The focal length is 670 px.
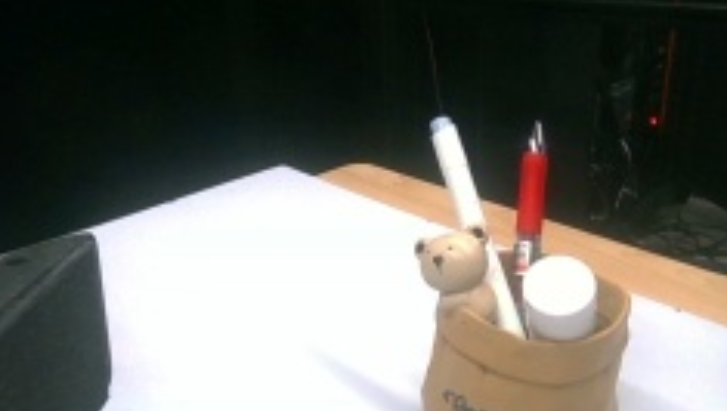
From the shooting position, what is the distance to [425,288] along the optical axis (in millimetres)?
444

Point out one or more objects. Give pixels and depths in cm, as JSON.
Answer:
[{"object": "white cylinder cap", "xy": [561, 292], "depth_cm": 23.9}, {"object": "white pen", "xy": [459, 205], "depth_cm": 30.6}, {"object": "red pen", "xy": [530, 202], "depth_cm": 30.6}]

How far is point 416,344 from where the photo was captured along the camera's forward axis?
1.260ft

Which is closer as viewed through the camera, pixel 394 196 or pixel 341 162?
pixel 394 196

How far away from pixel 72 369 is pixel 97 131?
4.079ft

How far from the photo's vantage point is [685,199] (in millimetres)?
2131

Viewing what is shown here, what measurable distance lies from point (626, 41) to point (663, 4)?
0.94m

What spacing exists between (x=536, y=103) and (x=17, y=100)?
106.7 centimetres

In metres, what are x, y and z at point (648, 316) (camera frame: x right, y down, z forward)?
(0.170, 0.067, 0.404)

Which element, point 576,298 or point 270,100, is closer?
point 576,298

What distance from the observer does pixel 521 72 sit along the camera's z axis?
151.1 cm

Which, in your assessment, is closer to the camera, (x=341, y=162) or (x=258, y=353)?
(x=258, y=353)

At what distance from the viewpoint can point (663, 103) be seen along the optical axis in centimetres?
200.8

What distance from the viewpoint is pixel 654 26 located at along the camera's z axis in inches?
43.29

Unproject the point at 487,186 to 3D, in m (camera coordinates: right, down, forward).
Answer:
(0.293, -0.044, 1.609)

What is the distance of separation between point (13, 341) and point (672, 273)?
49.4 cm

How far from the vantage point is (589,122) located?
1559 millimetres

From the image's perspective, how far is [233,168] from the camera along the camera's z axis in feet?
4.68
